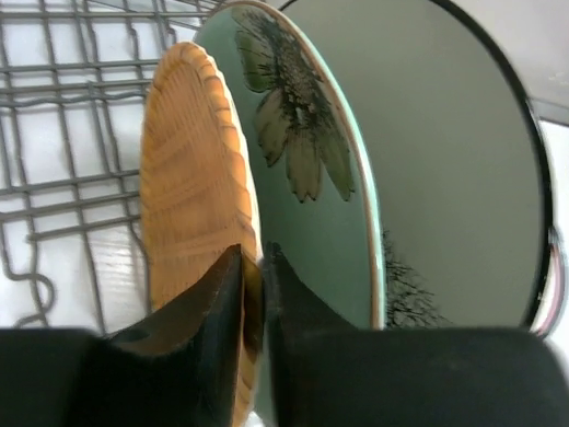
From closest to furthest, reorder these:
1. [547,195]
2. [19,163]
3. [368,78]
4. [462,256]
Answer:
[547,195]
[462,256]
[368,78]
[19,163]

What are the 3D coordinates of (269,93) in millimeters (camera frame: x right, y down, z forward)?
(-6, -47, 168)

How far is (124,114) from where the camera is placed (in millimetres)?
299

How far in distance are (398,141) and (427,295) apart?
0.218 ft

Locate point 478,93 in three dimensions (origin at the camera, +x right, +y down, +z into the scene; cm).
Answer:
(6.7, -4.1, 14.9)

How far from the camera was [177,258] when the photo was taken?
0.737 feet

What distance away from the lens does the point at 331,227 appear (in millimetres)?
142

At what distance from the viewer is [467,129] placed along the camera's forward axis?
0.155 meters

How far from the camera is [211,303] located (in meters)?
0.092

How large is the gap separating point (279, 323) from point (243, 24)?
0.444 ft

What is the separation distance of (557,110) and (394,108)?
428mm

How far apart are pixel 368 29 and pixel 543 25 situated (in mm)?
314

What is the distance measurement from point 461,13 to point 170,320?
0.140 m

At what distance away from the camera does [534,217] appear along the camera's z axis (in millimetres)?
140

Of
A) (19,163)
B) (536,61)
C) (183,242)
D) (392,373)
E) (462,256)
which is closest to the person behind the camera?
(392,373)

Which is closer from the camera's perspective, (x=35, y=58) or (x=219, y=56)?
(x=219, y=56)

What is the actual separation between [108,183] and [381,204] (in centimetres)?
18.2

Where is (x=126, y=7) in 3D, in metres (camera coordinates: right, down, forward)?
(-0.121, -0.158, 0.320)

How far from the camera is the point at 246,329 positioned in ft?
0.433

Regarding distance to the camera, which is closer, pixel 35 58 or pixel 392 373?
pixel 392 373

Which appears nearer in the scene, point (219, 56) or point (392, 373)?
point (392, 373)

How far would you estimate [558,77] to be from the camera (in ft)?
1.549

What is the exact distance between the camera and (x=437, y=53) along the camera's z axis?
0.159m
